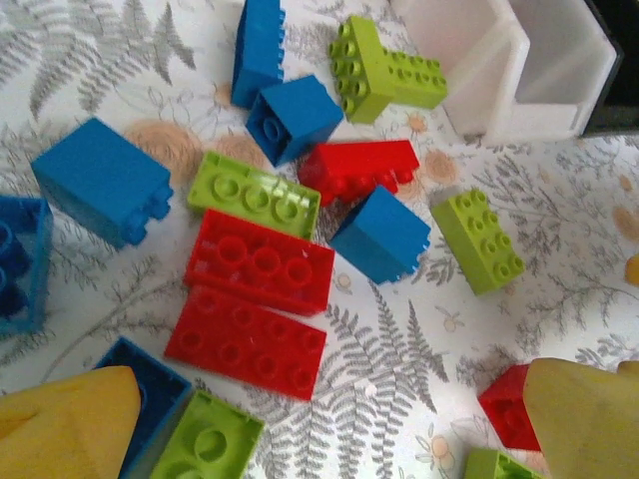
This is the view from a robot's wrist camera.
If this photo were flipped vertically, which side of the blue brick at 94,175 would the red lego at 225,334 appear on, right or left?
Right
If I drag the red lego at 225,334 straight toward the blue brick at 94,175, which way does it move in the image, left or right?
Left
